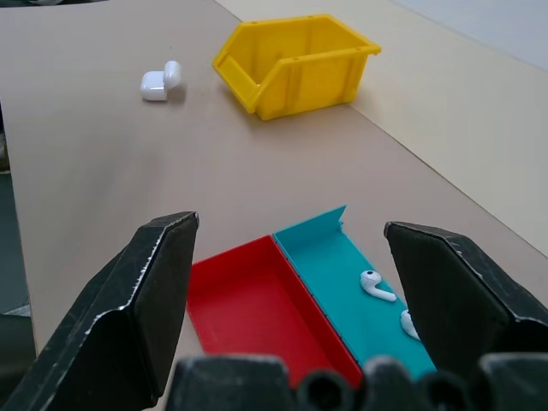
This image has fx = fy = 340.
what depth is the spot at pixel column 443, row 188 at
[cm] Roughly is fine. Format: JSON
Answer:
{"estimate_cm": 34}
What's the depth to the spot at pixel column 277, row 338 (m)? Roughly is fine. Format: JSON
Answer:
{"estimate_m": 0.23}
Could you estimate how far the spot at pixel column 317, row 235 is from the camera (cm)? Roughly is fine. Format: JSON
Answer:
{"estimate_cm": 28}
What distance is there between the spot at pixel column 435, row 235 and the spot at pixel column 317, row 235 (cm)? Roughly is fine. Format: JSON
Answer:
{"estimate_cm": 21}
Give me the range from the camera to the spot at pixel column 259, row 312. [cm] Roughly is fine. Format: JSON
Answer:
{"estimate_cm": 24}
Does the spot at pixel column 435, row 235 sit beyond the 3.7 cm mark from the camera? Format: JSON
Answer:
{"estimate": true}
